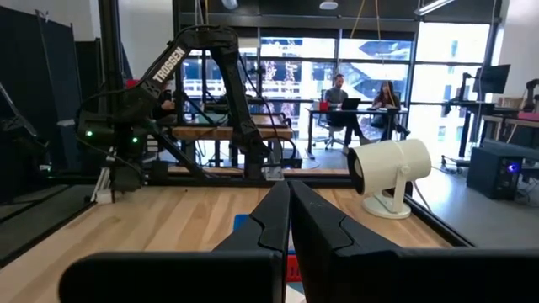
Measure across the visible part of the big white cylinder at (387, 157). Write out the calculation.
Actual size ~ 9.5 cm
Edge pixels: (384, 141), (394, 185)
Size in the image = sqrt((394 - 384)**2 + (185 - 141)**2) = 45 px
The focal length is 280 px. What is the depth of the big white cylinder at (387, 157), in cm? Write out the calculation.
Depth = focal length * actual size / size in the image = 280 * 9.5 / 45 = 59.1 cm
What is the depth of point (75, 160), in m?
3.03
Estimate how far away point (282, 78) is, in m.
4.28
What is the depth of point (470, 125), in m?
3.51
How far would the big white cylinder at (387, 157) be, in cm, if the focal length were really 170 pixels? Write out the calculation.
Depth = focal length * actual size / size in the image = 170 * 9.5 / 45 = 35.9 cm
